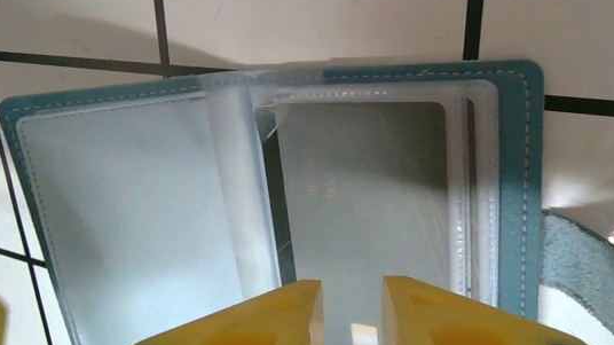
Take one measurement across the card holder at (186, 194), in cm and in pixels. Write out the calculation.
Physical size: about 15.0 cm
Edge pixels: (38, 236), (539, 217)
Apparent size = sqrt((539 - 38)^2 + (236 - 217)^2) = 501 px
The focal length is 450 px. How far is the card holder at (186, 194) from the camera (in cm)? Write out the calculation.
Distance from the camera = focal length * physical size / apparent size = 450 * 15.0 / 501 = 13.5 cm
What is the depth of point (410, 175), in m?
0.124
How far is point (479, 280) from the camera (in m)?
0.131
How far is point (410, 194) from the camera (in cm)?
12.6
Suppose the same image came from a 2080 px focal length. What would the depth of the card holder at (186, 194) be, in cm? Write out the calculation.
Distance from the camera = focal length * physical size / apparent size = 2080 * 15.0 / 501 = 62.3 cm
